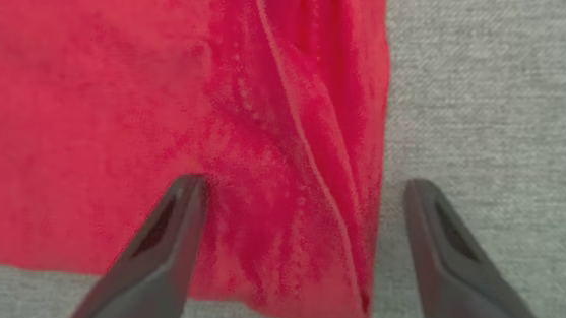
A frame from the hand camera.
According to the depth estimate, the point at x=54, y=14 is 11.6 cm from the camera.
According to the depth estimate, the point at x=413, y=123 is 10.6 cm from the camera.
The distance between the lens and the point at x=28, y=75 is 11.9 cm.
